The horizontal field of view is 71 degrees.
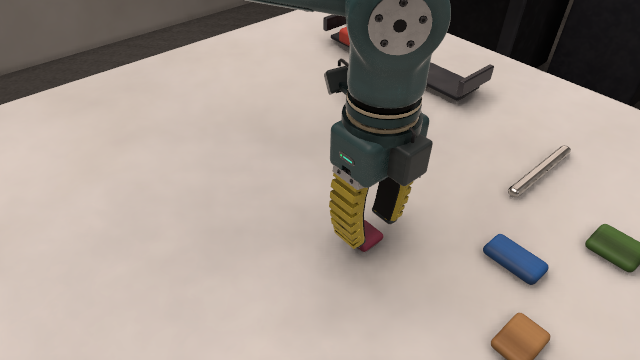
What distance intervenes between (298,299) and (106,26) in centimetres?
247.9

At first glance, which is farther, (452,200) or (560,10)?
(560,10)

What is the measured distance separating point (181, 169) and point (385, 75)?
0.357 m

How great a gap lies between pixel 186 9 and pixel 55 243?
98.07 inches

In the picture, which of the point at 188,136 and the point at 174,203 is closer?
the point at 174,203

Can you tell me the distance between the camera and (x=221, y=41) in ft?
2.875

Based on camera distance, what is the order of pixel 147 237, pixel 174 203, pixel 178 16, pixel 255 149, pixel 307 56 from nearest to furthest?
pixel 147 237 → pixel 174 203 → pixel 255 149 → pixel 307 56 → pixel 178 16

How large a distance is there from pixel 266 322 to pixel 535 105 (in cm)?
54.7

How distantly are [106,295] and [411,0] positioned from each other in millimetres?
392

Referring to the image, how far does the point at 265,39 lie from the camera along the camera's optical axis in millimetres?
884

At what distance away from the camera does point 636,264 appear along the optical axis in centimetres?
46.4

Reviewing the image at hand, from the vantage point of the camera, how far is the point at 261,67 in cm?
79.9

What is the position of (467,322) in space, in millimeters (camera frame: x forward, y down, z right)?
(426, 136, 141)

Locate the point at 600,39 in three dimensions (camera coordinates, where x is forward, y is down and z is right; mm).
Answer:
(1890, -595, 1188)

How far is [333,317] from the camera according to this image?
43.0 centimetres

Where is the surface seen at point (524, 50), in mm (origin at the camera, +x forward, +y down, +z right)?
(2064, -599, 946)

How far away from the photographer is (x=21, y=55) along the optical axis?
7.326 feet

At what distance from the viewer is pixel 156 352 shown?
403mm

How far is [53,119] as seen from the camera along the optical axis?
67.6 centimetres

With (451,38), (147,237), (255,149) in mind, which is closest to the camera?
(147,237)

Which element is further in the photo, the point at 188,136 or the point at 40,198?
the point at 188,136

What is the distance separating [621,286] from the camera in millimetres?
457

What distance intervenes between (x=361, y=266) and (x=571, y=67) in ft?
6.563
